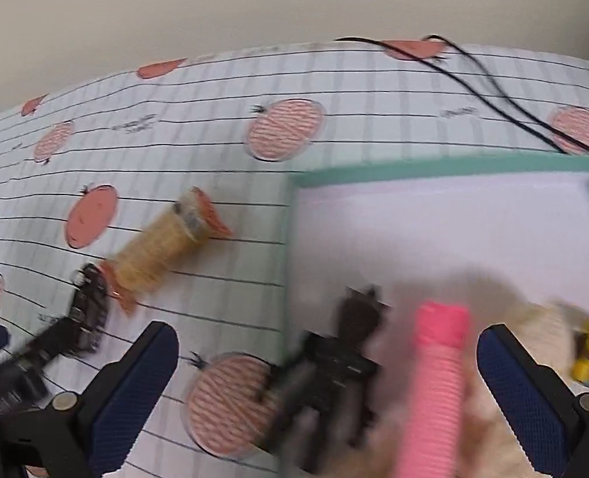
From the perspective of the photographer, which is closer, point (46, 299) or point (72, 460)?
point (72, 460)

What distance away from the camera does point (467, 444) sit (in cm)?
12.8

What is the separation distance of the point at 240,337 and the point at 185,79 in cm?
28.5

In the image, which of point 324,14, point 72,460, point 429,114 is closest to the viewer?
point 72,460

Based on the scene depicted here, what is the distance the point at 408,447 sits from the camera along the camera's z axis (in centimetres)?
12.7

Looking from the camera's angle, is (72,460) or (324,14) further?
(324,14)

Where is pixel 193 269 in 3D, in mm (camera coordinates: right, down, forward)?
(-72, 22, 250)

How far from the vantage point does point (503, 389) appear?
81mm

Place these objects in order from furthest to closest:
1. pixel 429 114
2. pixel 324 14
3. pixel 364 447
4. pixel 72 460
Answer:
pixel 324 14
pixel 429 114
pixel 364 447
pixel 72 460

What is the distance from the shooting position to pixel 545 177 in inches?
8.00

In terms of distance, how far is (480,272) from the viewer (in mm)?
199

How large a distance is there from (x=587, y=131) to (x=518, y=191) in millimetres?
110

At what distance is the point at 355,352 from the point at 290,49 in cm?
30.4

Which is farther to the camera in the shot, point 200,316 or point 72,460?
point 200,316

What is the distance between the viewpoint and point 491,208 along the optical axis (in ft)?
0.699

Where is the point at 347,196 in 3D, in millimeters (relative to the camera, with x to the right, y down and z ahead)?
(35, -28, 239)

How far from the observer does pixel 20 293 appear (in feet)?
0.933

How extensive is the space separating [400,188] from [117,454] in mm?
214

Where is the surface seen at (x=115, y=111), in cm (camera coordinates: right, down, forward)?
(-21.3, -14.6, 36.7)

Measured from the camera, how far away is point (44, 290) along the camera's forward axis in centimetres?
27.8

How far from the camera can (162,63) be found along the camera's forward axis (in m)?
0.383

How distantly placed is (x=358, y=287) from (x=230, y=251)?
3.63 inches

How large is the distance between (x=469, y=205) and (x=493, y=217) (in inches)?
0.71
